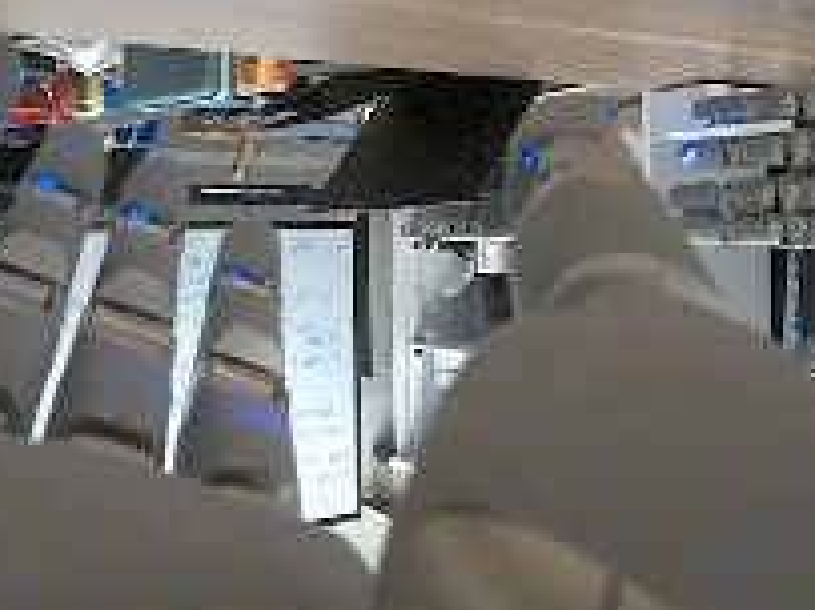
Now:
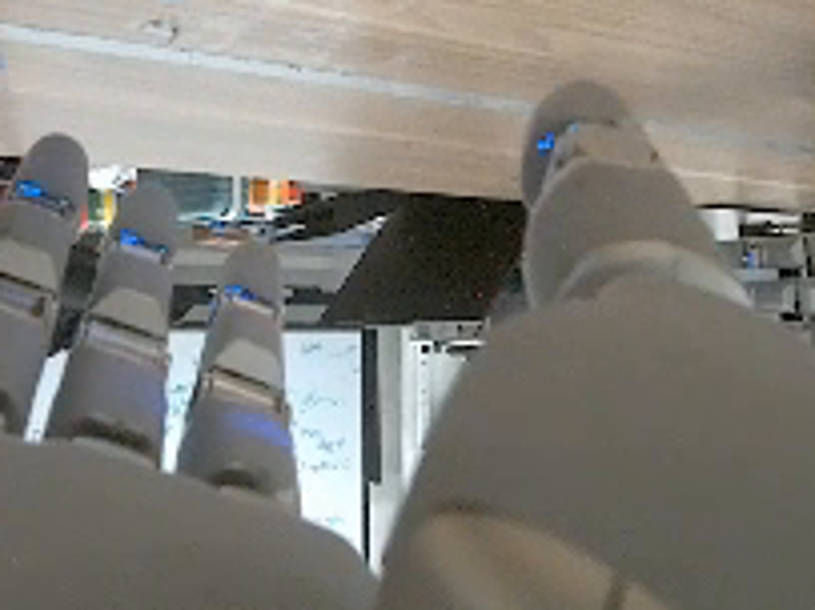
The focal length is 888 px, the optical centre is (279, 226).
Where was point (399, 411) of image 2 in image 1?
[390, 306]
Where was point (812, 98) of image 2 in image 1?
out of view
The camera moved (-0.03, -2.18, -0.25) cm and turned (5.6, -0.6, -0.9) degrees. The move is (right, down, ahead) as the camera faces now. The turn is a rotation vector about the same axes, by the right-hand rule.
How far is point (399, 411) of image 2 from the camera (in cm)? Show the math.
Match in image 1: (390, 306)
Lens distortion: small, but non-square pixels can throw off triangulation
Depth ~ 229.2 cm
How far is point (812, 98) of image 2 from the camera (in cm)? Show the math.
Match in image 1: out of view, so can't triangulate
Depth ~ 50.0 cm
